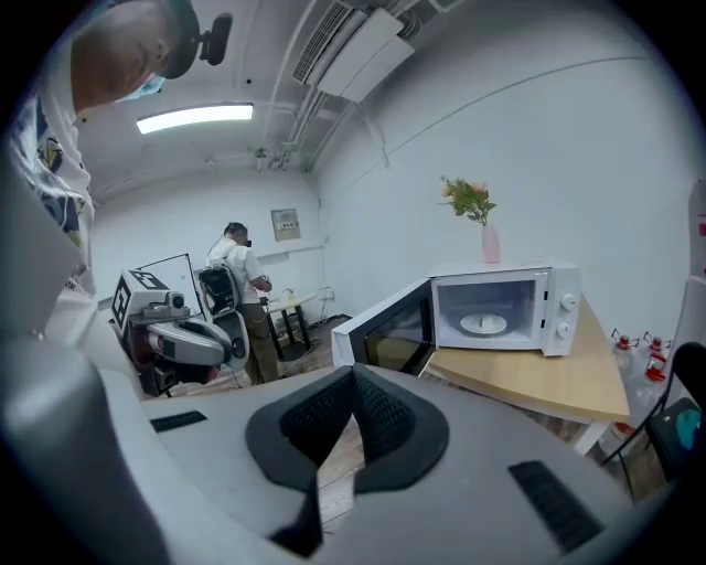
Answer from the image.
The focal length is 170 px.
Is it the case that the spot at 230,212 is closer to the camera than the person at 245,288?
No

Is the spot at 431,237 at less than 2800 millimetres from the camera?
Yes

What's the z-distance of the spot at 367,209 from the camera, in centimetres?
About 191.8 centimetres

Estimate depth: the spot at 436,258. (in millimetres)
About 1364 millimetres

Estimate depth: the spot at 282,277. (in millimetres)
About 2643 millimetres

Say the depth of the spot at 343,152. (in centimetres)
About 202.9 centimetres

